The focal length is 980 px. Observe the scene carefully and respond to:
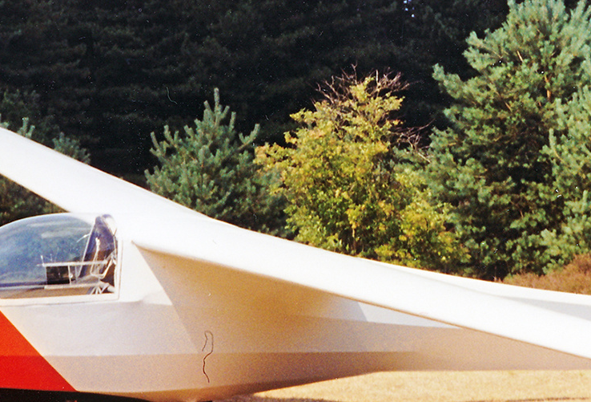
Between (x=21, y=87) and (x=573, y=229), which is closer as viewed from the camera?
(x=573, y=229)

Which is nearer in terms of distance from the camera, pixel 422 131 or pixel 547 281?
pixel 547 281

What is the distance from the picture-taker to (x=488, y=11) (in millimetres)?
48342

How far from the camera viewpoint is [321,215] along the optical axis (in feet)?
90.7

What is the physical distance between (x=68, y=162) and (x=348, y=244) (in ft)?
59.5

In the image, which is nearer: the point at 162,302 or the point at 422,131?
the point at 162,302

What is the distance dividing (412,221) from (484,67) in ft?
17.3

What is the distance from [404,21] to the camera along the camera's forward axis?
49525 millimetres

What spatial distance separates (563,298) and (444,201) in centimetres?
2052

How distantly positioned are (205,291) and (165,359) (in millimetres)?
643

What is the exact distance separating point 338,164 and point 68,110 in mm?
19134

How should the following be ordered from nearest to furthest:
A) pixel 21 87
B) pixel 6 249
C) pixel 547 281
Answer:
1. pixel 6 249
2. pixel 547 281
3. pixel 21 87

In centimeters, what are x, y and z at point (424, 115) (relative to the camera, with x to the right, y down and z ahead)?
(597, -394, 4515)

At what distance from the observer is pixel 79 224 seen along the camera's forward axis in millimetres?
8219

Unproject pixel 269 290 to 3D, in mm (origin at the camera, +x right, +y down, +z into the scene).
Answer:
(-220, 759, 8480)

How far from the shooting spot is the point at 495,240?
2861cm

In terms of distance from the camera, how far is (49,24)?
140 ft

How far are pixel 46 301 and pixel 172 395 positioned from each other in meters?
1.38

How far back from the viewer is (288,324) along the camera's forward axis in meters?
8.66

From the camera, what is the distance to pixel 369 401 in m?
10.9

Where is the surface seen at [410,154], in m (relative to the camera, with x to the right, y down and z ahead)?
(3.82, -1.55, 32.43)

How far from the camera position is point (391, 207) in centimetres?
2747

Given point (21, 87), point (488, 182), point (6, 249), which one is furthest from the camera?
point (21, 87)
